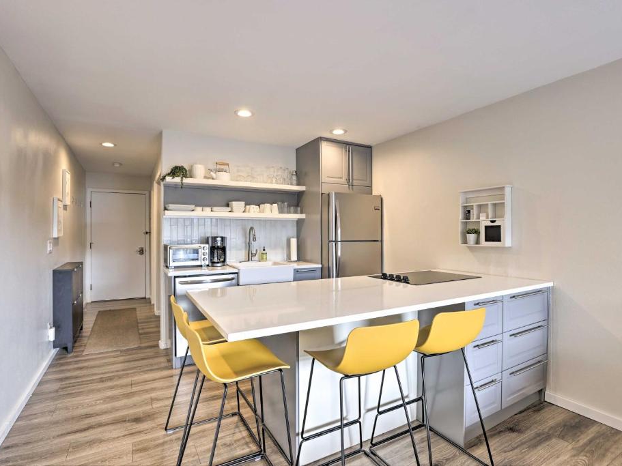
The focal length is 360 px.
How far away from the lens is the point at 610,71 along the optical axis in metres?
2.35

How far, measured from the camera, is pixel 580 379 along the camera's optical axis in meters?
2.51

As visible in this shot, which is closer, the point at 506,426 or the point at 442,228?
the point at 506,426

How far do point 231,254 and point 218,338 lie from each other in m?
2.23

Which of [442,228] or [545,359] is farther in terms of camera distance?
[442,228]

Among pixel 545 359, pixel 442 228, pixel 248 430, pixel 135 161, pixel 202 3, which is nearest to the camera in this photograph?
pixel 202 3

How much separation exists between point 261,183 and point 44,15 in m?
2.56

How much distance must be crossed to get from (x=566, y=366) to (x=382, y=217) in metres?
2.30

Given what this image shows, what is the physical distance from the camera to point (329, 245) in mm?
4082

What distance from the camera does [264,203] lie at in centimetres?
444

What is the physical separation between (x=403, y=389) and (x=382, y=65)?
2.12m

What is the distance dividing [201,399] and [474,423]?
1.91m

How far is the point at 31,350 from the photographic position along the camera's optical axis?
2.81 metres

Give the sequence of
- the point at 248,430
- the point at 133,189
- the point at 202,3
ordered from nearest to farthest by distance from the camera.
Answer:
the point at 202,3
the point at 248,430
the point at 133,189

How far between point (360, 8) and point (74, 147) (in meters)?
4.34

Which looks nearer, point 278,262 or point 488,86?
point 488,86

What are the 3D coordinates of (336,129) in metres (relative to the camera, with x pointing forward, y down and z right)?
(3.76, -1.09, 0.27)

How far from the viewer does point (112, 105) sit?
121 inches

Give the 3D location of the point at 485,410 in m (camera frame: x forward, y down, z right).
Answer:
(2.24, 1.11, 1.10)

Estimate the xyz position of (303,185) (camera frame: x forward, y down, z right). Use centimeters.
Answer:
(449, -60, -9)

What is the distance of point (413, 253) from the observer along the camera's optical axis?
3.84 metres

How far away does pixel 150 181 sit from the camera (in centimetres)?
669

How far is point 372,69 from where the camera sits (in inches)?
95.4
